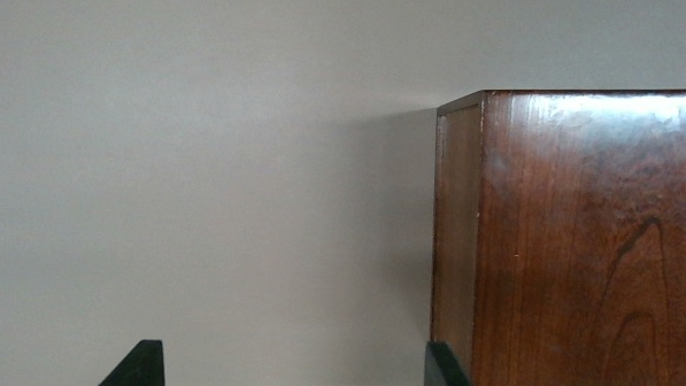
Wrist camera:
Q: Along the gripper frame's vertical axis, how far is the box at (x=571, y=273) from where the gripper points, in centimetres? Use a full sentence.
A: The TCP, moving up or down in the end effector's frame to center on the box at (x=571, y=273), needs to go 3 cm down.
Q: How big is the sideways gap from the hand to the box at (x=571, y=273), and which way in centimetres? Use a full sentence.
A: The left/right displacement of the box relative to the tool tip is 24 cm right.
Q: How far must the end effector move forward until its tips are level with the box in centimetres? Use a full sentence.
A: Along the tool axis, the box sits beyond the tool tip by 25 cm.
